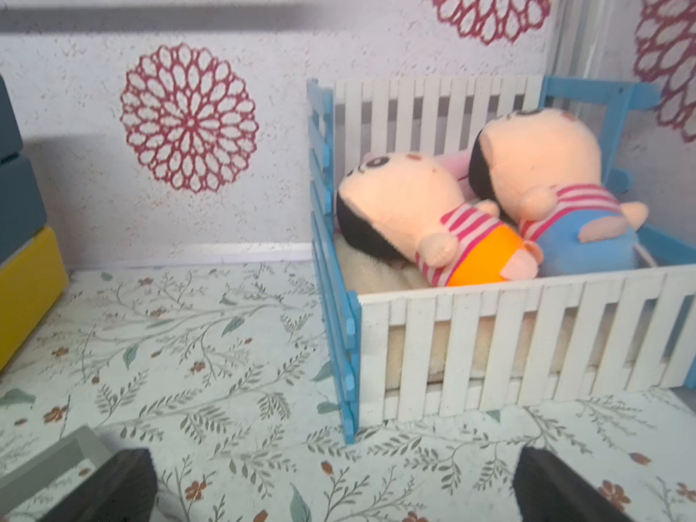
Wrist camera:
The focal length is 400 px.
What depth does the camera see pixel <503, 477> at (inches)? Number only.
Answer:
10.5
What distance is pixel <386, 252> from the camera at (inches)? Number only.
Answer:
13.9
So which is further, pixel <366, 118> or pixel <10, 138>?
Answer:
pixel <366, 118>
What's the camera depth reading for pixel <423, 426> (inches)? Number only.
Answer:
11.8
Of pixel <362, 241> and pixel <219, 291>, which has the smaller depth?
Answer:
pixel <362, 241>
